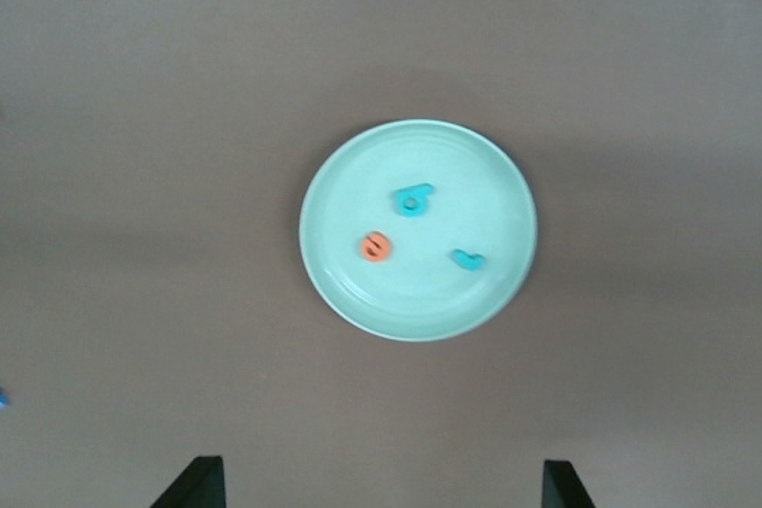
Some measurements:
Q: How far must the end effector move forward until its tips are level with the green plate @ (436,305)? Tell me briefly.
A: About 13.8 inches.
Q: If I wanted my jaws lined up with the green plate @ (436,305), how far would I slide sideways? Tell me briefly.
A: Estimate: 1.0 inches to the right.
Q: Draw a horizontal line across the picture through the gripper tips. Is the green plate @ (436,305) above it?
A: Yes.
